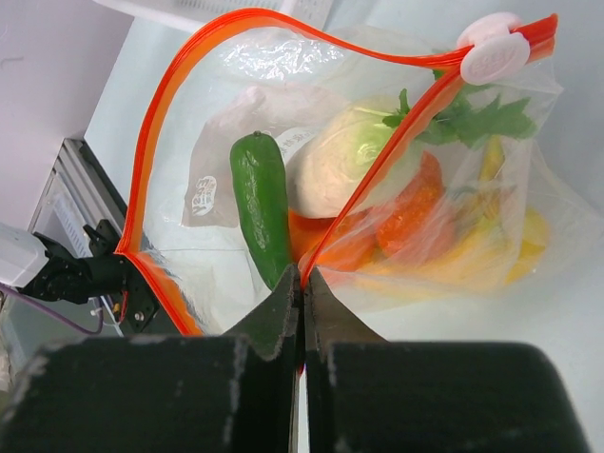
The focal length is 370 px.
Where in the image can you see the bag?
(211,203)

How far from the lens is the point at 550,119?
0.959ft

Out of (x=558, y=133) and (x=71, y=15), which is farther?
(x=71, y=15)

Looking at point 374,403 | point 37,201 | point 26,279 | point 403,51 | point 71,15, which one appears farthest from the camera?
point 37,201

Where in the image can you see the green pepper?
(261, 207)

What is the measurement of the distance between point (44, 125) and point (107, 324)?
0.365m

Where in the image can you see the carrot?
(416, 212)

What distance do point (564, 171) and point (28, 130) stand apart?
768mm

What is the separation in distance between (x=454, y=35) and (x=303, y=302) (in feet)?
1.094

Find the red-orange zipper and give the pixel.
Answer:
[159, 122]

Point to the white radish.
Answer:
(340, 160)

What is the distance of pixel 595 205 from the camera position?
0.276 meters

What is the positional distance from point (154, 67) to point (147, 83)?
2.7 cm

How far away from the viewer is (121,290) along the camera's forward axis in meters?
0.592

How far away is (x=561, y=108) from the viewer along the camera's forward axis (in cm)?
28.9

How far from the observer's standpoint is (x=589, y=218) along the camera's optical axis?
27.8cm

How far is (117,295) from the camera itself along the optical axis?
1.985ft

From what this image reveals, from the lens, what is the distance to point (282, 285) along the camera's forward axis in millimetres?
116

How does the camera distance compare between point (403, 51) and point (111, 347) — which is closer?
point (111, 347)

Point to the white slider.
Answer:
(495, 57)

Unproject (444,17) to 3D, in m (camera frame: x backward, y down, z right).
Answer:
(-0.337, -0.196, 0.134)

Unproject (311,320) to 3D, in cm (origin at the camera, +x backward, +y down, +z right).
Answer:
(-8.8, 2.3, 0.2)

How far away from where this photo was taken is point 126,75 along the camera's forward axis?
1.941 ft
